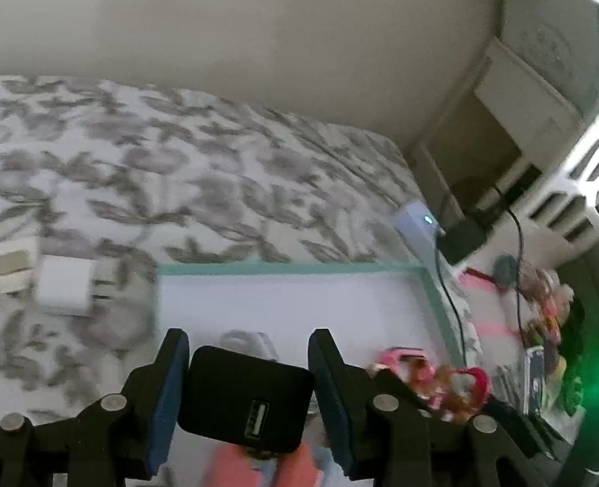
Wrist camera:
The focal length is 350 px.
**I'm trying to figure out if point <334, 32> or point <239, 178> is closer to the camera. Which?**
Point <239, 178>

**which one is more distant point <79, 478> or point <185, 209>**
Point <185, 209>

**How far away from the viewer does point <186, 462> sit? A rough figure will do. Write numbers in words.**
One hundred ninety-two millimetres

**distance camera point <175, 382>
A rough figure will do. Write numbers in words.**
Ninety millimetres

**I'm wondering how far point <239, 178> is from point <334, 32>. A rough figure will do. Write numbers in words.**
Two hundred ninety-three millimetres

**From the camera, how far is point <450, 201>? A rough figure will do. Write numbers in words.**
Five hundred sixty-three millimetres

